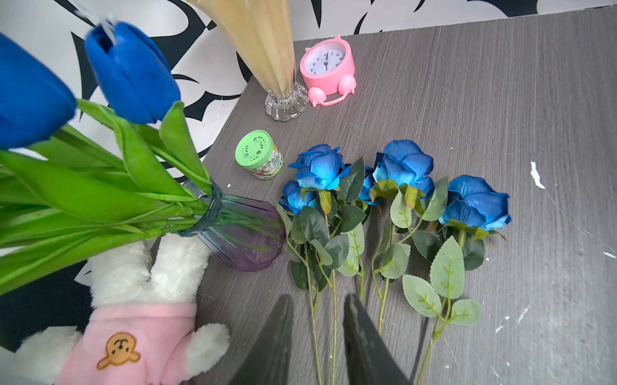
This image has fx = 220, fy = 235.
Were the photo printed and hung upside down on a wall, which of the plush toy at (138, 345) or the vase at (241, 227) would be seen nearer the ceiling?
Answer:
The plush toy
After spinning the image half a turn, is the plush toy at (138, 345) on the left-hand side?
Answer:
No
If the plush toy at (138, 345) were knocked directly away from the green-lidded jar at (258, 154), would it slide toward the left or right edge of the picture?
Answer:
Left
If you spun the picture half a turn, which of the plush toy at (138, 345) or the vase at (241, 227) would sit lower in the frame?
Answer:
The vase
